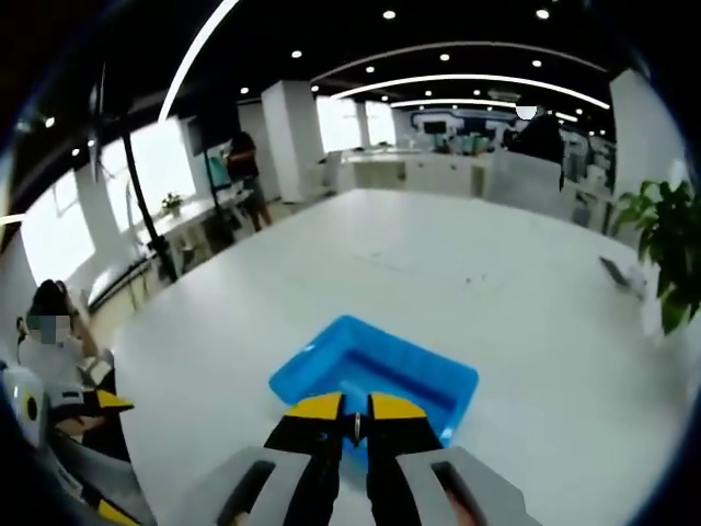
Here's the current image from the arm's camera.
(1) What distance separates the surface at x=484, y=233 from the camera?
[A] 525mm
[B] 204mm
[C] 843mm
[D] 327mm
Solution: [A]
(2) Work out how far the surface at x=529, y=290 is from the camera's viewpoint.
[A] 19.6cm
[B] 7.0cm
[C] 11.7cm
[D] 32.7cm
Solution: [D]
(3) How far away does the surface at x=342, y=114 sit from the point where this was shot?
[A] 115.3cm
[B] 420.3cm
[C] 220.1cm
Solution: [B]
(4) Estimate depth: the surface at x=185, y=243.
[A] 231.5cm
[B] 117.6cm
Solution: [A]
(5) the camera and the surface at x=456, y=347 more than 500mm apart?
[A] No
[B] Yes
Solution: [A]
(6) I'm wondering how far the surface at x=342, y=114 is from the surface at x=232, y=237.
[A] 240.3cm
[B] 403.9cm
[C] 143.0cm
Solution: [B]
